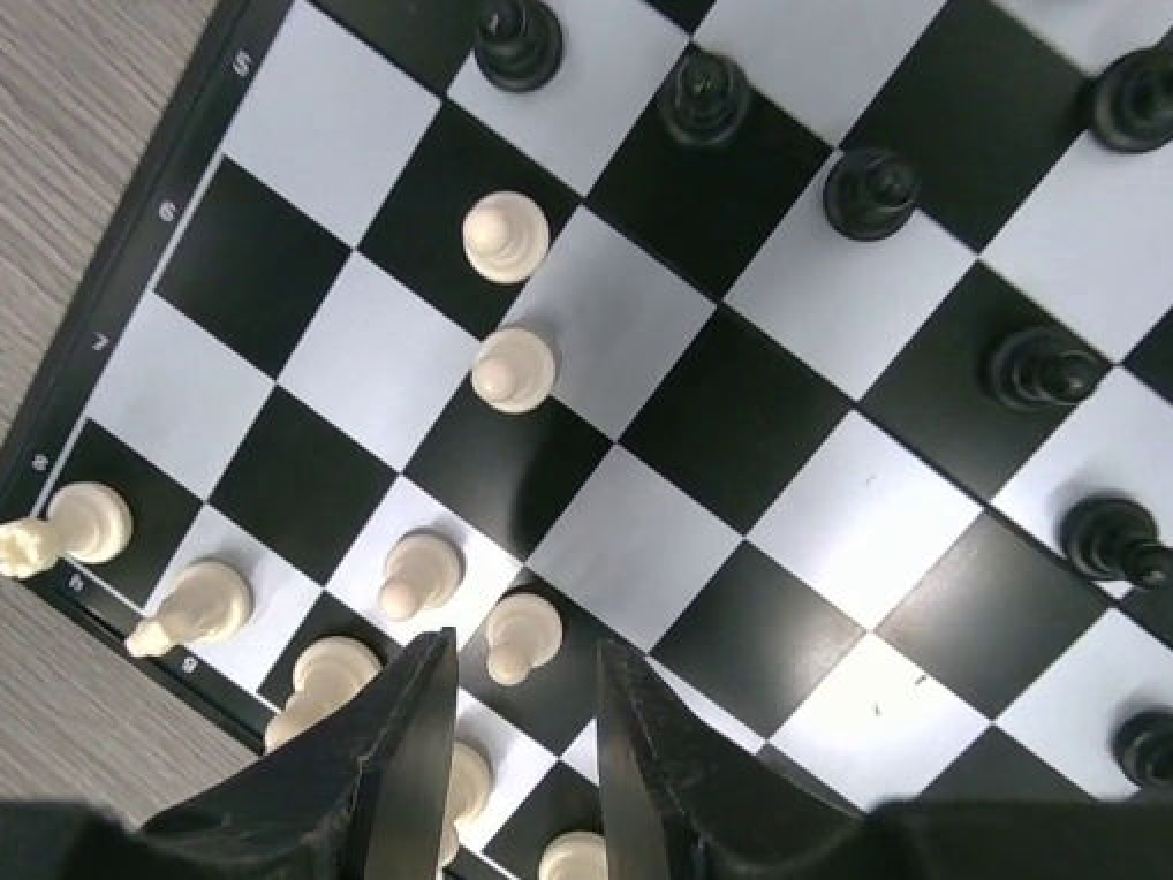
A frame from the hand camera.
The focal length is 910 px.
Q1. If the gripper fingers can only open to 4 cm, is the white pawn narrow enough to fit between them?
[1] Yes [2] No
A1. [1]

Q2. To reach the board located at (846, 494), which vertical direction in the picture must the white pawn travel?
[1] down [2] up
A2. [2]

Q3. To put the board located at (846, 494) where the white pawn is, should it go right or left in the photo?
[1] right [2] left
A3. [2]

